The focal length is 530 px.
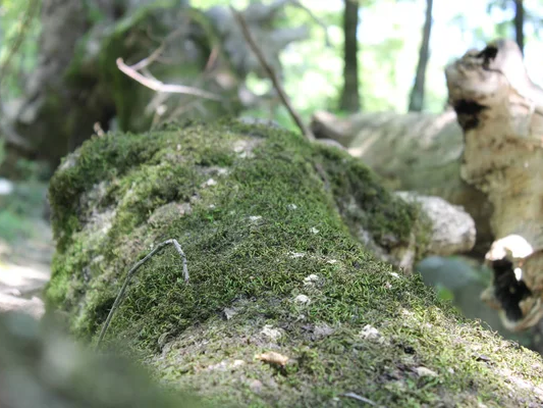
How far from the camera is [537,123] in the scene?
12.9ft

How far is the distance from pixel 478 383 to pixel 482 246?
4.12 meters

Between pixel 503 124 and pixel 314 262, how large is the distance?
2.81m

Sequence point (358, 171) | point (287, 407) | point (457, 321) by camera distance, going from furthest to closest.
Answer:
1. point (358, 171)
2. point (457, 321)
3. point (287, 407)

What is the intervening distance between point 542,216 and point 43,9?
10.4m

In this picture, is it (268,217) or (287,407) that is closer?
(287,407)

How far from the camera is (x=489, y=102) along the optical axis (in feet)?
13.6

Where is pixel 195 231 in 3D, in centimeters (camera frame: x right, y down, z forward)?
(-36, 13, 250)

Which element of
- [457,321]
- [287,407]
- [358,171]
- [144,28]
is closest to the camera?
[287,407]

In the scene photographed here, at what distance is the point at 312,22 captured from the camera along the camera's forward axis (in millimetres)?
14254

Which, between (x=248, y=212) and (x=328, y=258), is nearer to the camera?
(x=328, y=258)

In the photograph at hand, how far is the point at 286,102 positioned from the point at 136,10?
440cm

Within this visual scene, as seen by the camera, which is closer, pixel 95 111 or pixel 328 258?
pixel 328 258

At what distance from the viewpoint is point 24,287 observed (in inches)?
151

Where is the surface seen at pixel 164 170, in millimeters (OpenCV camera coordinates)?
(-608, -188, 3054)

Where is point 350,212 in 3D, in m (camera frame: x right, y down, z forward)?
(0.53, 0.06, 3.56)

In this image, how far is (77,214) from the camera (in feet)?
11.1

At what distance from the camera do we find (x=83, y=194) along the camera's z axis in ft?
11.1

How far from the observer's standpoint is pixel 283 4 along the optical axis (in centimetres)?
979

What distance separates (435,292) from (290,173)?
128 cm

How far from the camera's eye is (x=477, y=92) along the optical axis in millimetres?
4129

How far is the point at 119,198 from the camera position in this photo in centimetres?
313

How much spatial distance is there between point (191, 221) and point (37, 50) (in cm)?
1016
